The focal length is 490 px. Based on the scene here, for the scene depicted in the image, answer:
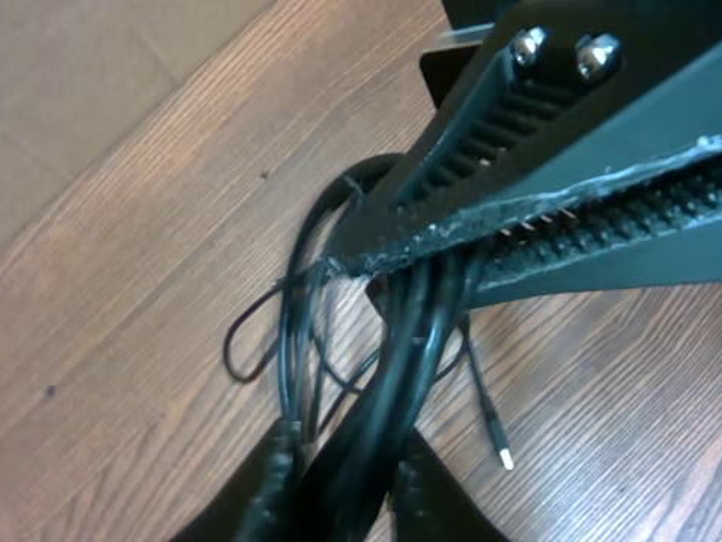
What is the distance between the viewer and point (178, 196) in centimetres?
45.6

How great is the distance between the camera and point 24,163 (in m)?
0.446

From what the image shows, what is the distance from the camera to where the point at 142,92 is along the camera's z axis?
481 mm

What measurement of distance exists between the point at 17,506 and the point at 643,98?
49.6 centimetres

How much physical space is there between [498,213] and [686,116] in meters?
0.032

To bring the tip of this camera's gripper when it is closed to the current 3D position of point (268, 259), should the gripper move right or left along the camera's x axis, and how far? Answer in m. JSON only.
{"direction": "left", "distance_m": 0.076}

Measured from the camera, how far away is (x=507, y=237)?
0.326 ft

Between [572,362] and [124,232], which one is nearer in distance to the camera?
[572,362]

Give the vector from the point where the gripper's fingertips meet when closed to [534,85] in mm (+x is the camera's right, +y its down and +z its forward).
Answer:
(39, -72, 6)

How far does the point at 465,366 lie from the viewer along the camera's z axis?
354 millimetres

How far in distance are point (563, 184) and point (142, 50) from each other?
0.483m

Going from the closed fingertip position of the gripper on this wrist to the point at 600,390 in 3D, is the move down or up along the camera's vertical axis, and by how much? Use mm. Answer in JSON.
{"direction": "down", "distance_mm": 47}

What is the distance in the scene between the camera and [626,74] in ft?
0.262

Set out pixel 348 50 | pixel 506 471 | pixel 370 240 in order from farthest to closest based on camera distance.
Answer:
pixel 348 50 > pixel 506 471 > pixel 370 240

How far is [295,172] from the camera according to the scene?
1.440ft

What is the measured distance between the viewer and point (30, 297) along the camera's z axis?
0.452 m

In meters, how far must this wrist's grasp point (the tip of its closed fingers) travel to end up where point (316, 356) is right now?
0.286

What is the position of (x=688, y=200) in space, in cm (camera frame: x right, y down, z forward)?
(5.8, -1.2, 8.8)

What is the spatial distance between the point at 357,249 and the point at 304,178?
1.147 ft

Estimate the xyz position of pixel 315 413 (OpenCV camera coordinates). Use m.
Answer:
(-0.034, 0.106, 0.363)

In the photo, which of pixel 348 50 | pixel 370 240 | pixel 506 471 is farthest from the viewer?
pixel 348 50

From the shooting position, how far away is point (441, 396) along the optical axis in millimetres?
350

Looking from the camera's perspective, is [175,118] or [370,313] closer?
[370,313]

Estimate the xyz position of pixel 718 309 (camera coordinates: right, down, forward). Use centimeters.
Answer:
(24.4, 2.6, 33.5)

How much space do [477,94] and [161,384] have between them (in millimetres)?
371

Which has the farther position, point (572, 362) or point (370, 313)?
point (370, 313)
